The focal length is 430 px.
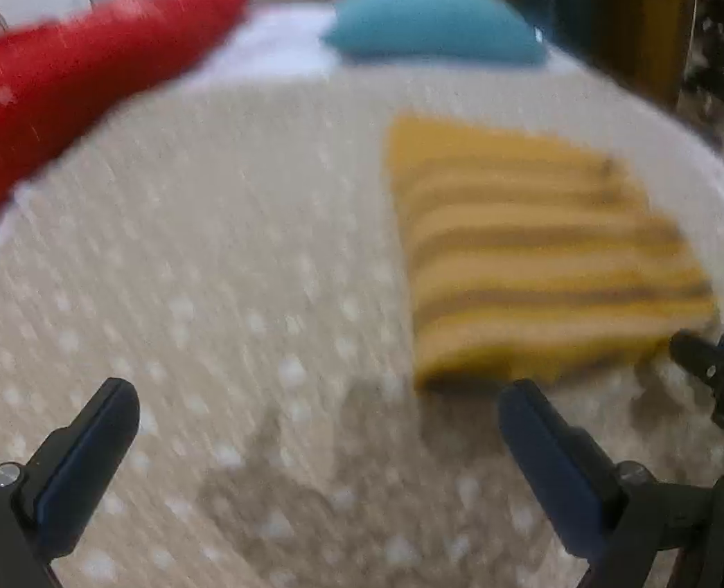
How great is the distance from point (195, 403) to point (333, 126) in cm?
37.7

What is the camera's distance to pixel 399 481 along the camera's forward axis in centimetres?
19.1

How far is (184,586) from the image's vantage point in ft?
0.490

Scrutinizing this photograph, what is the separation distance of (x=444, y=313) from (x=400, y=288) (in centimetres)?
7.2

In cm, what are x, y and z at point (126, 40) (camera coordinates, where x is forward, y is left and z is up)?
(52.9, 38.1, 41.3)

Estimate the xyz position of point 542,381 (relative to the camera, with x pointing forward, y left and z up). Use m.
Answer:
(0.225, -0.104, -0.051)

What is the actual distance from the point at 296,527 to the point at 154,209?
12.71 inches

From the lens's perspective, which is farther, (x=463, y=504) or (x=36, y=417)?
(x=36, y=417)

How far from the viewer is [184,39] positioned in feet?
2.169

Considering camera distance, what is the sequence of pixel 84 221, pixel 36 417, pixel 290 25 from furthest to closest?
pixel 290 25
pixel 84 221
pixel 36 417

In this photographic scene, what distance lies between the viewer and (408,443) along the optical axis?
206 mm

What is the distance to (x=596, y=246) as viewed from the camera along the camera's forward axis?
242 mm

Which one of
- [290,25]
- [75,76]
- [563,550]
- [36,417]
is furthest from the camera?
[290,25]

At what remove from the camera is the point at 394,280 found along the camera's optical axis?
0.293m

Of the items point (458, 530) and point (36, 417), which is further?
point (36, 417)

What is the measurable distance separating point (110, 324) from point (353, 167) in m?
0.269

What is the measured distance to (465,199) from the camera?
269 millimetres

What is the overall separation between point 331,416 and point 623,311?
0.588ft

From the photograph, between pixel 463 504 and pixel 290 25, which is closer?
pixel 463 504

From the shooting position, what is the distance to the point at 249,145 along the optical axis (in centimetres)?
46.0

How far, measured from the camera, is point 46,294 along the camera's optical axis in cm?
28.6

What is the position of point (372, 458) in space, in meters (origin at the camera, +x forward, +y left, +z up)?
(0.201, -0.006, -0.082)

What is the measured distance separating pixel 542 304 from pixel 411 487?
0.117m
